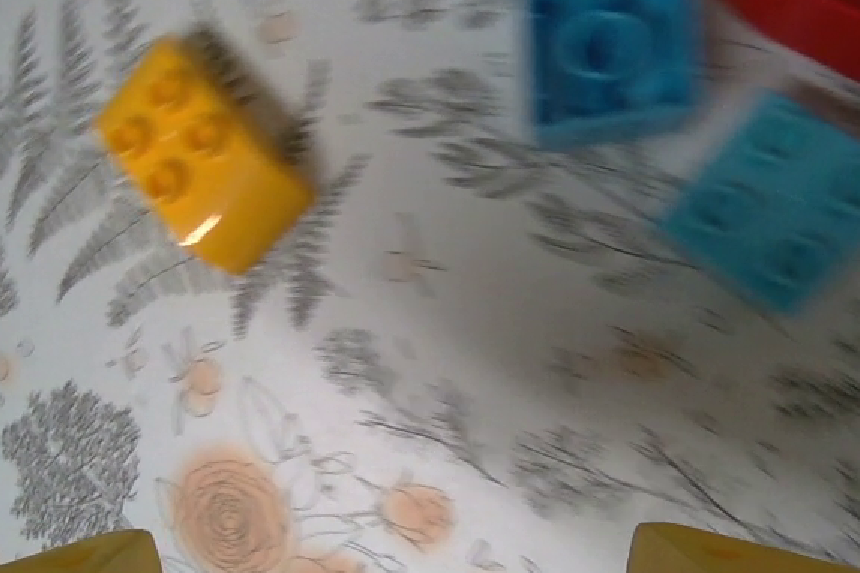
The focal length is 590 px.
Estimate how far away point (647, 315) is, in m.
0.136
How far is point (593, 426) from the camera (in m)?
0.141
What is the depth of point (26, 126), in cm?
18.7
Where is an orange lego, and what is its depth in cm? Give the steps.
Location: (227, 197)
Opposite edges: (127, 81), (272, 245)
Size in the image = sqrt((272 - 127)^2 + (245 - 81)^2) = 219 px
Physical size: about 5.7 cm
Depth = focal length * physical size / size in the image = 590 * 5.7 / 219 = 15.4 cm
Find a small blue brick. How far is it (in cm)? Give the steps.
Location: (614, 35)
Opposite edges: (532, 59), (700, 59)
Size in the image = 700 - 532 = 168 px
Physical size: about 3.1 cm
Depth = focal length * physical size / size in the image = 590 * 3.1 / 168 = 10.9 cm
